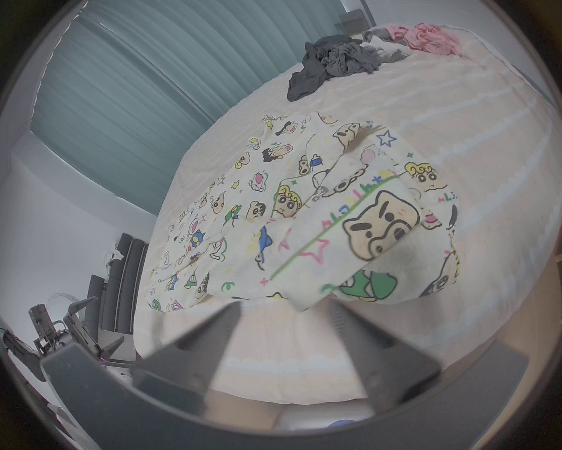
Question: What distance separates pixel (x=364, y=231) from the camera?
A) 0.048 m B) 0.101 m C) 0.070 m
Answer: B

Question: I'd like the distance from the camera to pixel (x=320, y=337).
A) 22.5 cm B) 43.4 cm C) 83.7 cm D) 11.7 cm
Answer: D

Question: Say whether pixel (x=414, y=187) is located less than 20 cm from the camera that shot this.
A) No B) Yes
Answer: B

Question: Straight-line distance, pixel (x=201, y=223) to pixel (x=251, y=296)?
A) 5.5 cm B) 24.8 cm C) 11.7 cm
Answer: B

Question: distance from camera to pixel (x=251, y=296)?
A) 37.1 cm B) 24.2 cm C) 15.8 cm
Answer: C

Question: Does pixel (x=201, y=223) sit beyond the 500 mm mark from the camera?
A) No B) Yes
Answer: A

